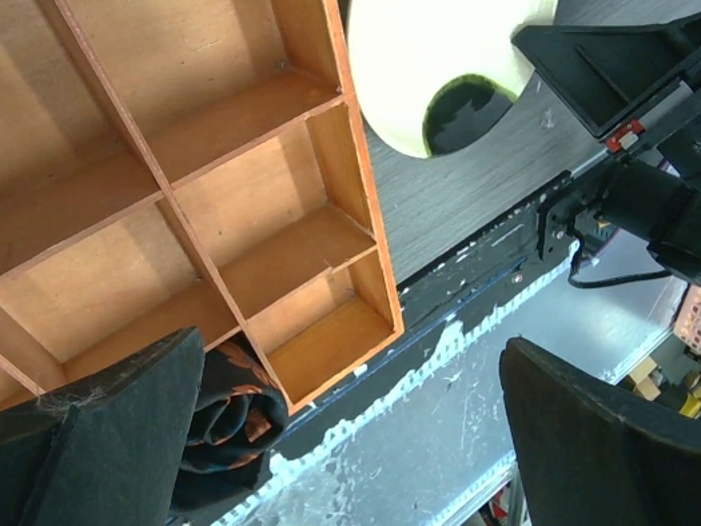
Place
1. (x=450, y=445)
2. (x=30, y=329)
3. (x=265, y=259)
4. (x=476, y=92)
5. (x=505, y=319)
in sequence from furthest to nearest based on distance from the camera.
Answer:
(x=450, y=445) → (x=505, y=319) → (x=476, y=92) → (x=265, y=259) → (x=30, y=329)

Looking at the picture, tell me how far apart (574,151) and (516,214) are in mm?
75

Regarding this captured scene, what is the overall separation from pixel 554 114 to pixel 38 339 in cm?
37.2

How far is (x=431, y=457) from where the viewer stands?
0.59m

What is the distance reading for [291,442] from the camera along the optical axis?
411 mm

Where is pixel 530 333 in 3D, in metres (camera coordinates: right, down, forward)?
(0.202, 0.078, 0.577)

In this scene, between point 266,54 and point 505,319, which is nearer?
point 266,54

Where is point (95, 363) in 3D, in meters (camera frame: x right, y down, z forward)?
(-0.124, 0.049, 0.254)

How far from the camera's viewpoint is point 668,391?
4.27 metres

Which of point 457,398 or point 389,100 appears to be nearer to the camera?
point 389,100

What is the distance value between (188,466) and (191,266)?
0.332ft

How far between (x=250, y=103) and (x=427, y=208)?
173 mm

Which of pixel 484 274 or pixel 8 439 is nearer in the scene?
pixel 8 439

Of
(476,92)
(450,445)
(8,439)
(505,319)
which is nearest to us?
(8,439)

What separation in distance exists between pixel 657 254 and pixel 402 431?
28.6 cm

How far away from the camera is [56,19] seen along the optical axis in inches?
6.59

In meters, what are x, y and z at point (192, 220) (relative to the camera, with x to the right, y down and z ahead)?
(-0.078, -0.021, 0.260)

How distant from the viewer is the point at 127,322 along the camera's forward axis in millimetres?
267

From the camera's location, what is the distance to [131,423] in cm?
10.1

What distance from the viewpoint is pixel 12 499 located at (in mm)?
67

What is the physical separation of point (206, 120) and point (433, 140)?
0.487 feet

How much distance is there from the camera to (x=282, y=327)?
1.099 feet

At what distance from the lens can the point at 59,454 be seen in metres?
0.08
